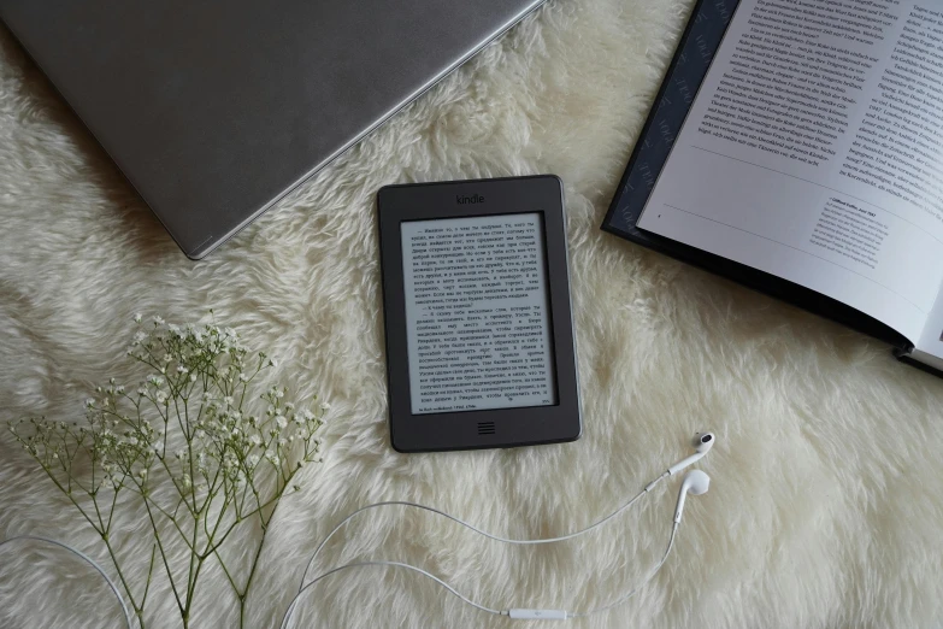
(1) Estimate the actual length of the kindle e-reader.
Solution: 6.8in.
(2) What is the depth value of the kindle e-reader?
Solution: 27.5in.
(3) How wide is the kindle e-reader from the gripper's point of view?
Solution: 4.7in.
